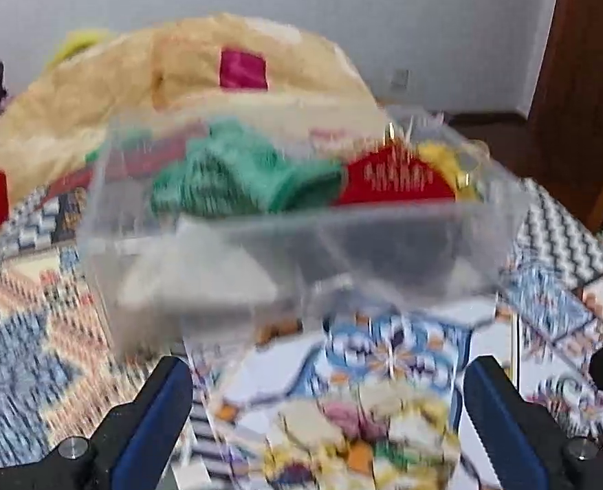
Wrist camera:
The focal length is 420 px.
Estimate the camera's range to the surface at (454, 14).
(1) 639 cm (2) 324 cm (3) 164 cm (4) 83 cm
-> 3
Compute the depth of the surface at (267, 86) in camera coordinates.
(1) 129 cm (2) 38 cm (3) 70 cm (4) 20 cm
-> 3
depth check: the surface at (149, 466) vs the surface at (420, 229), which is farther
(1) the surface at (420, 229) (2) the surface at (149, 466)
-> 1
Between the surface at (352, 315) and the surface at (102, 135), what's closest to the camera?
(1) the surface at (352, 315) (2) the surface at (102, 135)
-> 1
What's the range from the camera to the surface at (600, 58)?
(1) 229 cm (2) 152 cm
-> 2
